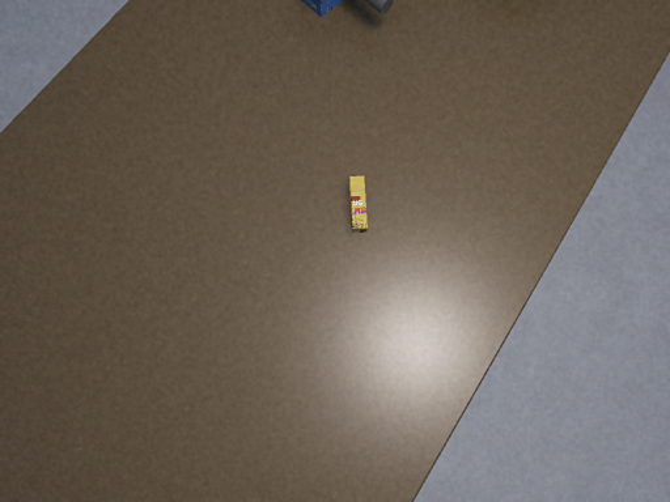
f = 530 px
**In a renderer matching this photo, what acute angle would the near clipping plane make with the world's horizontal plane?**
Approx. 17 deg

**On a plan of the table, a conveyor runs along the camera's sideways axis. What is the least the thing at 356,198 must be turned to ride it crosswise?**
Approx. 3 deg

